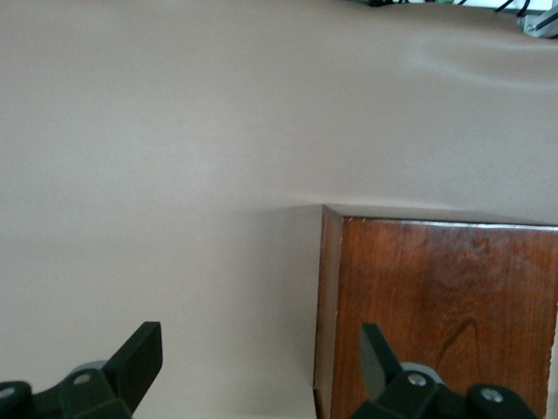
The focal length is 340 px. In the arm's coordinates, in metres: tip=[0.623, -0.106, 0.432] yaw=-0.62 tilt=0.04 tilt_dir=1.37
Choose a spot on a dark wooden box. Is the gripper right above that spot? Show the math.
Dark wooden box: at (458, 287)
Where the gripper would land: (280, 235)
Error right in the image ≈ 0.210 m
Error up in the image ≈ -0.041 m
Image right, in the arm's axes = (cos(yaw), sin(yaw)) = (cos(-0.62), sin(-0.62)) = (0.814, -0.581)
Image up, in the arm's axes = (-sin(yaw), cos(yaw)) = (0.581, 0.814)
Move = error right * image right + error up * image up = 0.210 * (0.814, -0.581) + (-0.041) * (0.581, 0.814) = (0.147, -0.155) m
Target = tip + move = (0.623, -0.106) + (0.147, -0.155) = (0.770, -0.261) m
Length of the move = sqrt(0.147^2 + (-0.155)^2) = 0.214 m
Lined up (within 0.02 m)? 0.214 >= 0.02, so no
